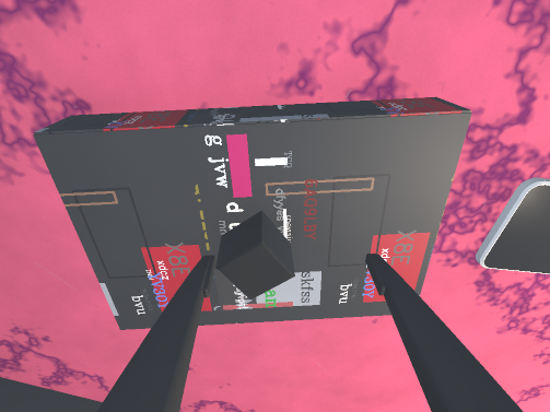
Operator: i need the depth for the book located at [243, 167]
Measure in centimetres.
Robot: 14.8 cm.
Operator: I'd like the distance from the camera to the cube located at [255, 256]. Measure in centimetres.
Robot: 14.2 cm.
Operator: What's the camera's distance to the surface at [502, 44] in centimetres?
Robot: 15.3 cm.
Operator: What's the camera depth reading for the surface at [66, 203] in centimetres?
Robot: 15.4 cm.
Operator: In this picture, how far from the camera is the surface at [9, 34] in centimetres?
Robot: 14.0 cm.
